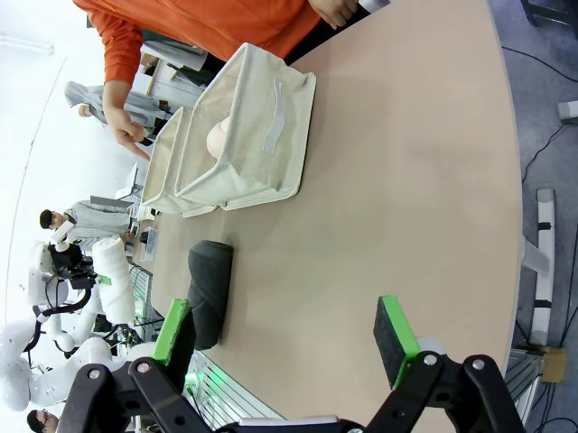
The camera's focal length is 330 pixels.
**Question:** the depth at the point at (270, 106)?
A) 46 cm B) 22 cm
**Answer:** A

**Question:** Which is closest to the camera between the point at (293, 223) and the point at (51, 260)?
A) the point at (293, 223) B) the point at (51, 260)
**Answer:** A

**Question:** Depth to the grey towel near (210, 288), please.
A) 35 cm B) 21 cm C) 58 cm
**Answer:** C

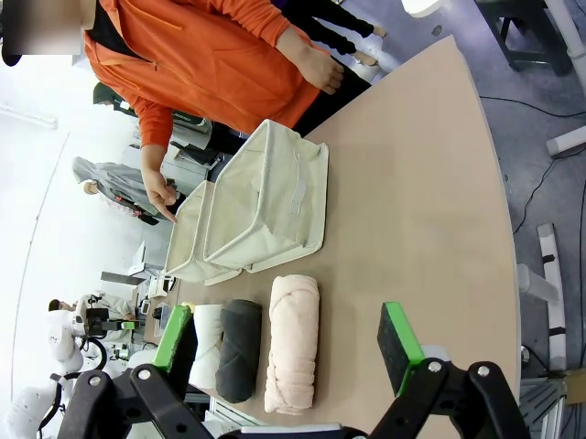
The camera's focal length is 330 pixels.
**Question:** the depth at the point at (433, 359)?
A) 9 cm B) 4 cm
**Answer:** A

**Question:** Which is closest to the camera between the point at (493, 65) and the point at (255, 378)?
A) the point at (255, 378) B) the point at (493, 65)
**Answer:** A

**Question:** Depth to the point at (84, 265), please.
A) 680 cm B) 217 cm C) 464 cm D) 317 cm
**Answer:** C

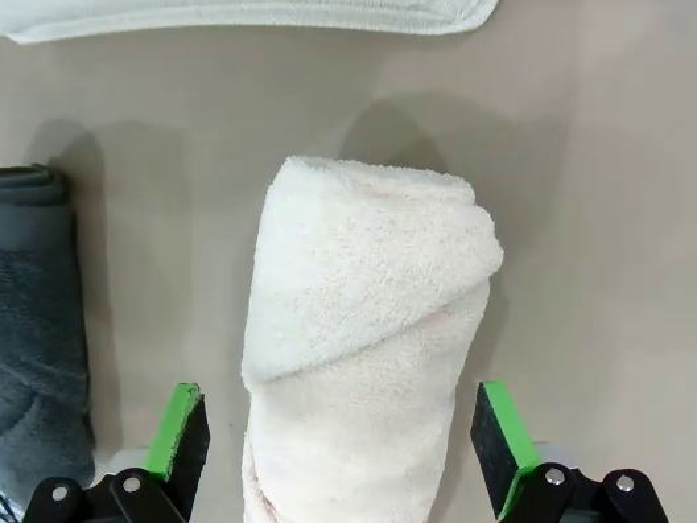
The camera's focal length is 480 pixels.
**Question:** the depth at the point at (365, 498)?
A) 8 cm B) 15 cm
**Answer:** B

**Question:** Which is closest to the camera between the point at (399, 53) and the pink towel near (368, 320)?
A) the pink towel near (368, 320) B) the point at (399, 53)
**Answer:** A

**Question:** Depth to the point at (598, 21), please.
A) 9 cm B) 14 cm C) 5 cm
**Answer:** B

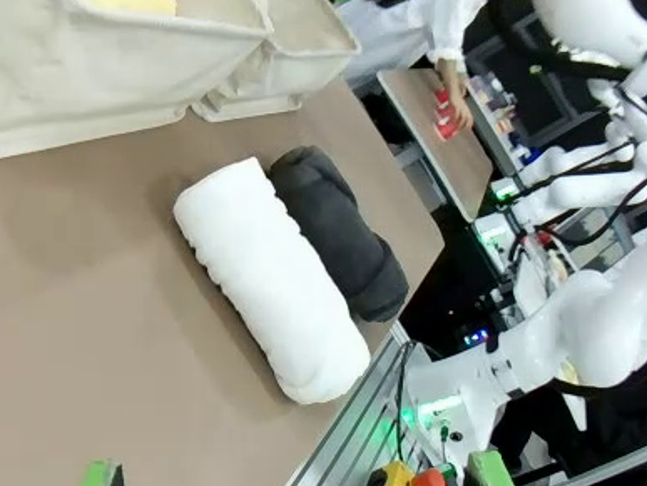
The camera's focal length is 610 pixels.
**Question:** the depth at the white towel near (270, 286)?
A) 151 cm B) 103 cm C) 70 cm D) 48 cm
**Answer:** D

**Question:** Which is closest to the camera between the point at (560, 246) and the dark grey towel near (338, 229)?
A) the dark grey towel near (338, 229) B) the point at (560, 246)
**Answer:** A

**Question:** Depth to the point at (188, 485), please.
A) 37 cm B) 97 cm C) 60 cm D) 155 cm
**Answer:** A

